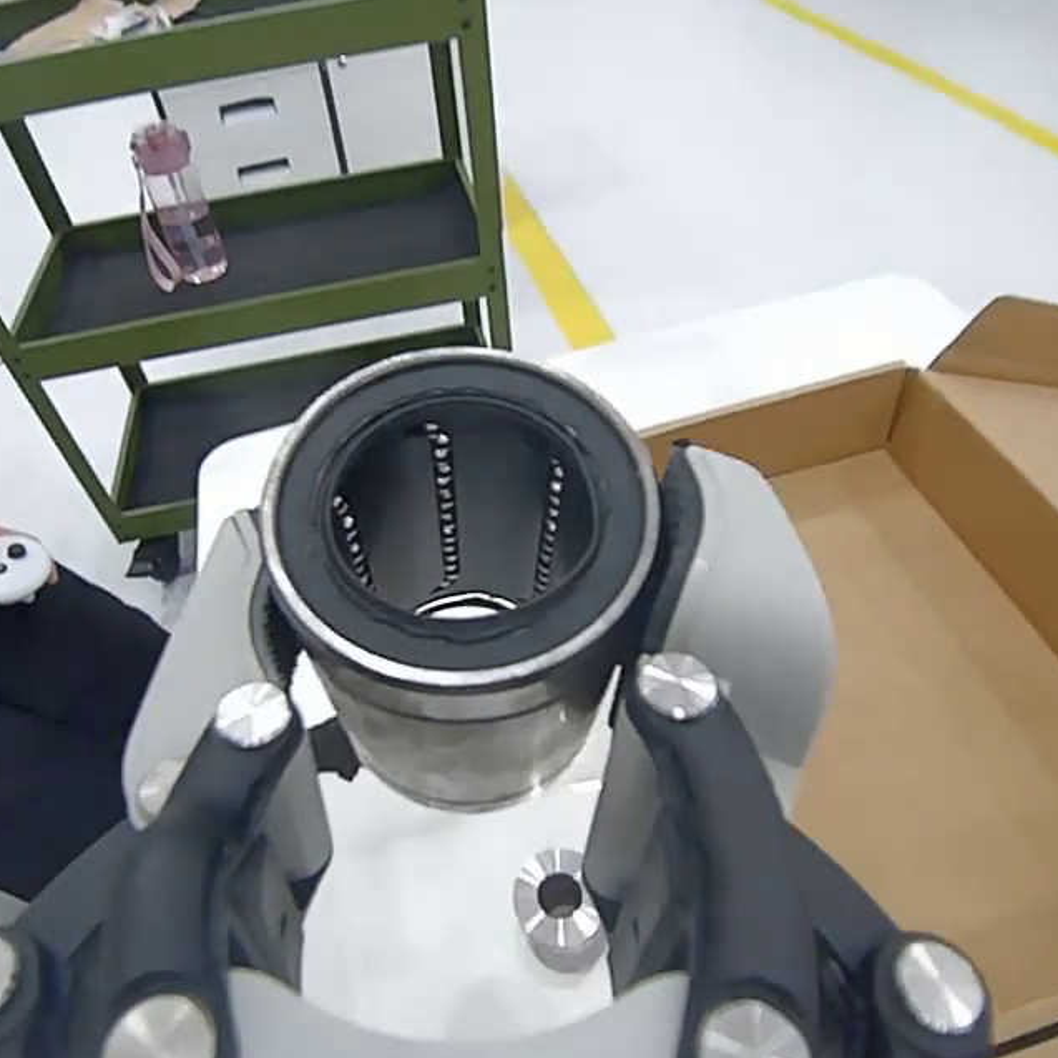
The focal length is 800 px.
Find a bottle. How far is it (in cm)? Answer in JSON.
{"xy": [183, 249], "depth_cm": 115.3}
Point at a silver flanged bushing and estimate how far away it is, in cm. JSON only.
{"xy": [553, 907], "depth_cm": 31.5}
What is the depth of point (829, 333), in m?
0.597
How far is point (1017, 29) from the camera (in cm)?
249.4
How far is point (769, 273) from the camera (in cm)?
172.5
